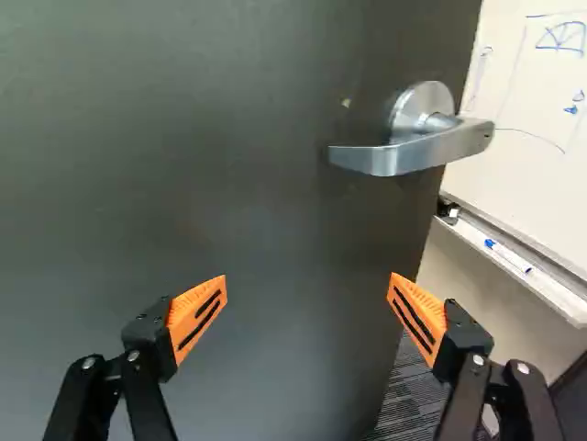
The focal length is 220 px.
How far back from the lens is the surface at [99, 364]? Roughly 10.2 cm from the viewpoint.
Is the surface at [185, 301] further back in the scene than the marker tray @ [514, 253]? No.
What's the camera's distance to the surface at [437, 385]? 88.7 cm from the camera.
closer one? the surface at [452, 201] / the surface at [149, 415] The surface at [149, 415] is in front.
